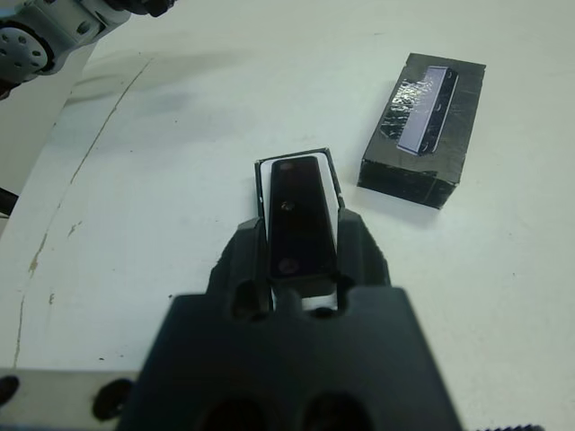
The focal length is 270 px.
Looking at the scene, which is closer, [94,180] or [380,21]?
[94,180]

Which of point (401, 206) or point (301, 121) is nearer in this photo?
point (401, 206)

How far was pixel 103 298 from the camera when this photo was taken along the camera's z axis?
16.1 cm

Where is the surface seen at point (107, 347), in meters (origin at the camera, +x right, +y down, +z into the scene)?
(-0.106, 0.066, 0.148)

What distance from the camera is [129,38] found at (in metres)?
0.310

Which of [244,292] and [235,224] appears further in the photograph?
[235,224]

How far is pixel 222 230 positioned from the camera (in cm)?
17.5

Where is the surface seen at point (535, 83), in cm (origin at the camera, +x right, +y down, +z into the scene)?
(19.0, -11.7, 20.6)

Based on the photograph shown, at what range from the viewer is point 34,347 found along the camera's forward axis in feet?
0.496

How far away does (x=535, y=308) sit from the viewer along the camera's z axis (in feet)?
0.440

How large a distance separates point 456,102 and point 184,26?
313 mm

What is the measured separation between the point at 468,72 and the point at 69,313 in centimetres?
30.2

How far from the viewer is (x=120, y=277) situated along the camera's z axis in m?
0.166

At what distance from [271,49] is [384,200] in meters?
0.204

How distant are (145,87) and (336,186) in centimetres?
23.0

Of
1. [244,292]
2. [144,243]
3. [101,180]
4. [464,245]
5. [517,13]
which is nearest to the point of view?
[244,292]

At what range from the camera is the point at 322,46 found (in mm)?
260

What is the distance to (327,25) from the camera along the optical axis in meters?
0.277

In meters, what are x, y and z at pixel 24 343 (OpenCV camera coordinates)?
(-0.162, 0.067, 0.153)

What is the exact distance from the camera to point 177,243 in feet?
0.568

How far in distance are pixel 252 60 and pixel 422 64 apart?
158mm

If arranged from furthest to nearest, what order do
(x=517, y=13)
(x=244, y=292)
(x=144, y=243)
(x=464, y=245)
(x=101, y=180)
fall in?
(x=517, y=13) → (x=101, y=180) → (x=144, y=243) → (x=464, y=245) → (x=244, y=292)
